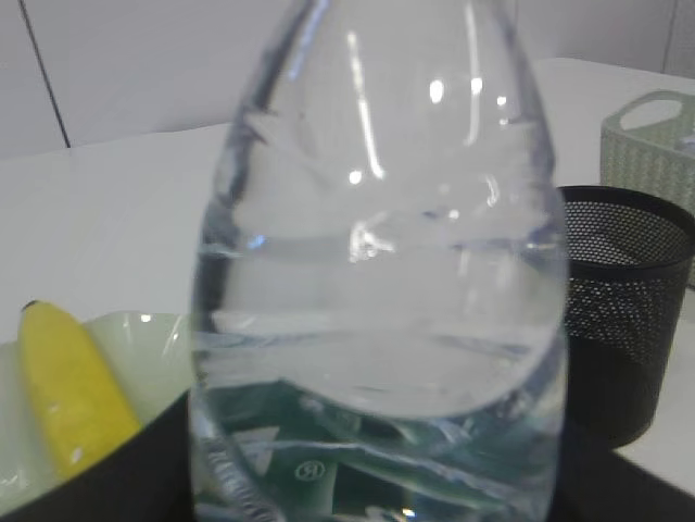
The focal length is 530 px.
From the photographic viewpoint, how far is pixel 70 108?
30.60 inches

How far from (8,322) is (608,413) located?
1.333 feet

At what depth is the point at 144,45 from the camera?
2.538 feet

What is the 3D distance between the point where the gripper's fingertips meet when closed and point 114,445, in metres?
0.16

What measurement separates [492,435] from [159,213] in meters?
0.52

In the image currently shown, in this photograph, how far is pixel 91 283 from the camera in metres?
0.45

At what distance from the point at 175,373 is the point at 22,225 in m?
0.39

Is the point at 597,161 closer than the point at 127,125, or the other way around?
the point at 597,161

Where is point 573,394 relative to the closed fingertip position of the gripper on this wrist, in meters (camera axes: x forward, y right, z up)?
(0.136, 0.105, -0.040)

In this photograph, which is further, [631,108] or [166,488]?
[631,108]

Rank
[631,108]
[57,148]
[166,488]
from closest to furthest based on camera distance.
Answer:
[166,488] < [631,108] < [57,148]

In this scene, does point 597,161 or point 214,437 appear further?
point 597,161

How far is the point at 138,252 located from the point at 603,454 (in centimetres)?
46.9

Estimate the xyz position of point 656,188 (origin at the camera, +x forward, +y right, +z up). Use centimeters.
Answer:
(36.9, 21.1, 3.7)

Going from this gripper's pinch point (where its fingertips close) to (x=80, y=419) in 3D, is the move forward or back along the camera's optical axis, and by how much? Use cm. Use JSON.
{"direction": "forward", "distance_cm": 12.5}

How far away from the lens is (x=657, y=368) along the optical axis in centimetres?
25.1

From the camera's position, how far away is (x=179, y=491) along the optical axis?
0.231 ft

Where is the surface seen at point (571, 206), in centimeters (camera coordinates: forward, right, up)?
(29.5, 12.3, 2.0)

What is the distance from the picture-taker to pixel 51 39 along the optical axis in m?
0.73

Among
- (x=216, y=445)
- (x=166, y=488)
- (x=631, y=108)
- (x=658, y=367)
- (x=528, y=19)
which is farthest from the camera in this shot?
(x=528, y=19)

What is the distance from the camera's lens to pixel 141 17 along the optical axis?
0.76m

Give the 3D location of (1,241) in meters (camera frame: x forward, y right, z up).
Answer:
(0.530, -0.341, 0.001)

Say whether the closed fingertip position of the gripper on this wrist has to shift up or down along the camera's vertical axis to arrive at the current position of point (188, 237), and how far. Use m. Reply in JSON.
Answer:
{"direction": "up", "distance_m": 0.037}

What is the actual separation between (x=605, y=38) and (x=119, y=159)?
94.5 cm

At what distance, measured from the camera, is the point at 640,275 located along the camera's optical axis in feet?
0.73

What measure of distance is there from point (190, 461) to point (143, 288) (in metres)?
0.38

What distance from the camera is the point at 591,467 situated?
72 millimetres
